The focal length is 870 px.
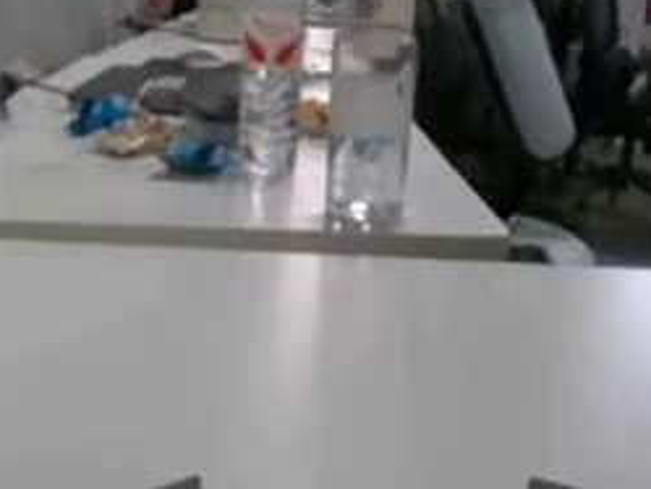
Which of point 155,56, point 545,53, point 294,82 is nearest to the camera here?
point 294,82

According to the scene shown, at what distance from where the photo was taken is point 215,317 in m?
0.528

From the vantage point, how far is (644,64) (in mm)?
3934

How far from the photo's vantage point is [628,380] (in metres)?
0.478

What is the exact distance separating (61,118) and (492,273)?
71.7 cm

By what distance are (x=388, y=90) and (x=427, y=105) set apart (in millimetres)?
2667

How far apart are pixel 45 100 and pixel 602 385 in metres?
0.971

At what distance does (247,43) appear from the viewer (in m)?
0.862

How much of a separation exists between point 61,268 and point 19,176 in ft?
0.940

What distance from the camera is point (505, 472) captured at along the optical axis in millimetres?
379

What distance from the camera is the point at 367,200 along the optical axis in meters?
0.730

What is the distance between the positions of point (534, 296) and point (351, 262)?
133 millimetres

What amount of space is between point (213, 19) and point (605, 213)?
223.9 cm

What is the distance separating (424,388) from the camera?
0.453m

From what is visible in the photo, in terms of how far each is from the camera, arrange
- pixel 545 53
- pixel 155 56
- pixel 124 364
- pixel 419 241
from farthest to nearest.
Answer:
pixel 545 53 → pixel 155 56 → pixel 419 241 → pixel 124 364

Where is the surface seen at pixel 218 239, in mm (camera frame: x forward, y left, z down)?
(702, 87, -4)

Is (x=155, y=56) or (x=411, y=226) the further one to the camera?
(x=155, y=56)

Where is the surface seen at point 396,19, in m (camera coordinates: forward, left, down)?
(0.700, -0.056, -0.178)

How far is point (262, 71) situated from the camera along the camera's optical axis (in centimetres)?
85.4

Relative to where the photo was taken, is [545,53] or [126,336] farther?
[545,53]

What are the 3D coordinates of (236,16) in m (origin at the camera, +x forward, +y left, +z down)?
(2.270, 0.232, -0.587)

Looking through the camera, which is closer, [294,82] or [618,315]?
[618,315]

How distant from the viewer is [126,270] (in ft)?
1.943
